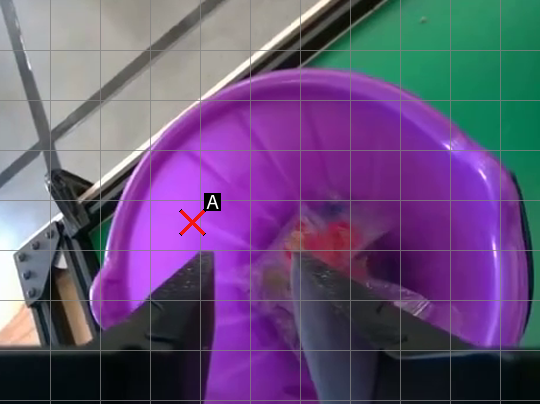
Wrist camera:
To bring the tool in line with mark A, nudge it left.
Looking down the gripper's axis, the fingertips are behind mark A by 0.112 m.
